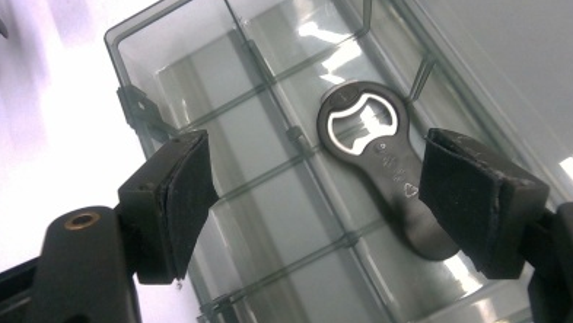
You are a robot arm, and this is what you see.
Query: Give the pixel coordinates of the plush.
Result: I'd need a view that shows the plush, and this one doesn't.
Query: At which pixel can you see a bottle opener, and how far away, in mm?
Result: (382, 163), 153 mm
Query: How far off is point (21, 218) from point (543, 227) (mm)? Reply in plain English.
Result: Best guess: 262 mm.
